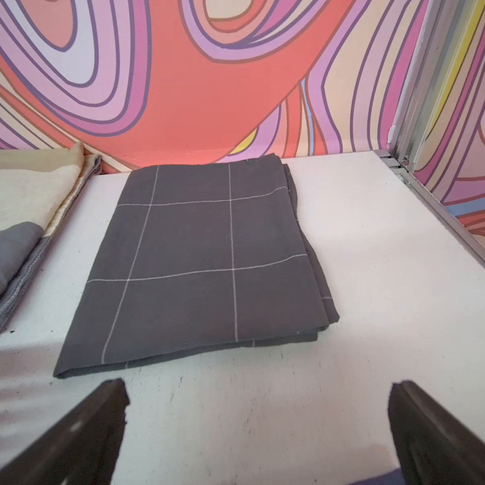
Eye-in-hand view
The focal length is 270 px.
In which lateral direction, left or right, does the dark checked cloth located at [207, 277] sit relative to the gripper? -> left
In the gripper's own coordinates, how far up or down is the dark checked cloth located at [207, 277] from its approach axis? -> 3.9 cm down
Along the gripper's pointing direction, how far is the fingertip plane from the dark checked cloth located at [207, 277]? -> about 13.0 cm
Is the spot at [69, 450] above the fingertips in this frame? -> no
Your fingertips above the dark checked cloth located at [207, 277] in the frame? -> no
